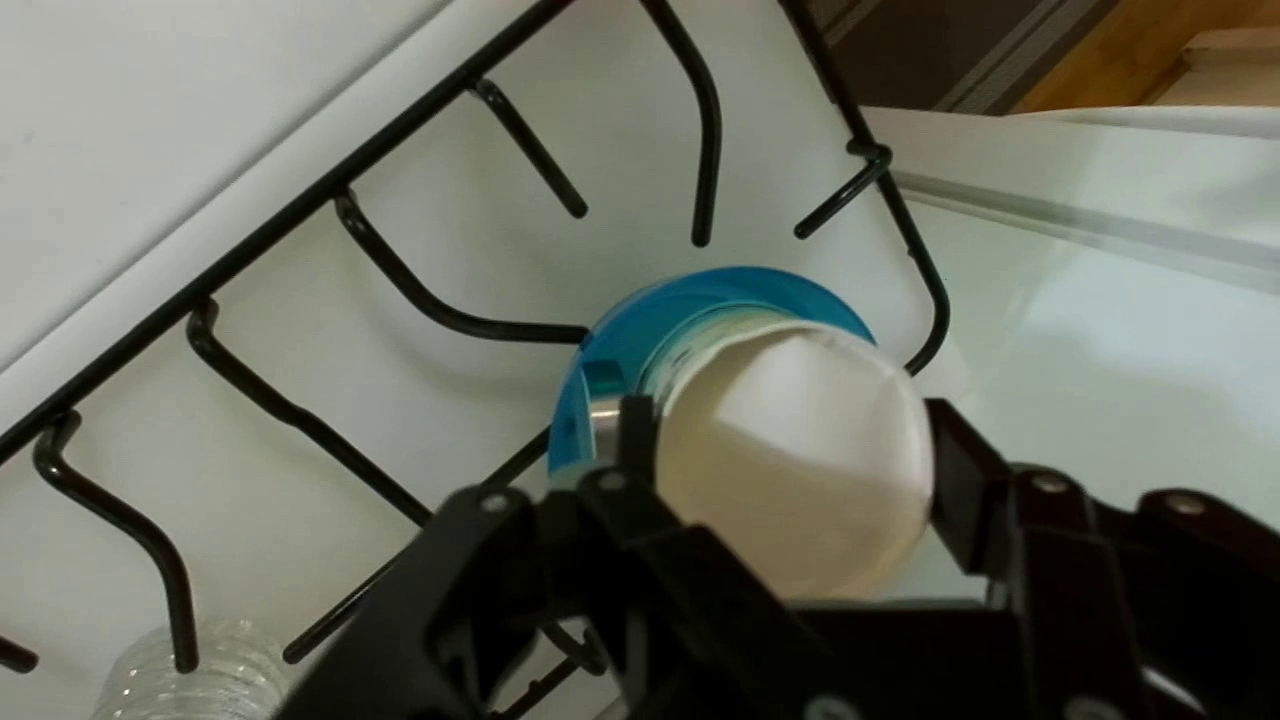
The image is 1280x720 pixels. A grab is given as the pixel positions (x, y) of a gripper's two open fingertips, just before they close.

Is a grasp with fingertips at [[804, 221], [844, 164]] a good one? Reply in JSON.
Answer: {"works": false, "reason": "too_narrow"}

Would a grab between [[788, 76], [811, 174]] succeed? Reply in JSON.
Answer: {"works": false, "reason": "misses"}

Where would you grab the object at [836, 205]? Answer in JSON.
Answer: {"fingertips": [[817, 132], [846, 239]]}

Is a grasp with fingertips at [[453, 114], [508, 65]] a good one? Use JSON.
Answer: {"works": true}

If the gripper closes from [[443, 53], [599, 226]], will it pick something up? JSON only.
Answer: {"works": true}

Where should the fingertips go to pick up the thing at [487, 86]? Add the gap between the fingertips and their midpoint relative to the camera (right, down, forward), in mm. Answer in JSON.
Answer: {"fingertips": [[493, 171], [556, 121]], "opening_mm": 28, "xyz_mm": [-42, -76, 259]}

